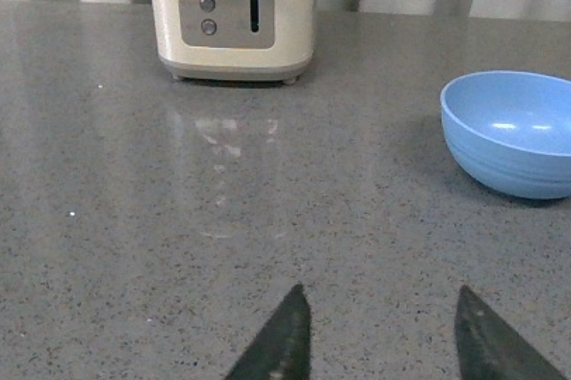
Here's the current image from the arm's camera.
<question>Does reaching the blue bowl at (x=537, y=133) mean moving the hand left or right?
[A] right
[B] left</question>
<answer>[A] right</answer>
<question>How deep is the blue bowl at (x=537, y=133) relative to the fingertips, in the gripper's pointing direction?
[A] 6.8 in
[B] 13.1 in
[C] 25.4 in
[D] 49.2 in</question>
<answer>[B] 13.1 in</answer>
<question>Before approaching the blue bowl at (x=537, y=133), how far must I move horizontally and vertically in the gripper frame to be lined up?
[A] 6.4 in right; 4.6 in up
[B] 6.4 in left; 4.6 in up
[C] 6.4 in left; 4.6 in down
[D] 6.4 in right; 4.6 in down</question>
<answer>[D] 6.4 in right; 4.6 in down</answer>
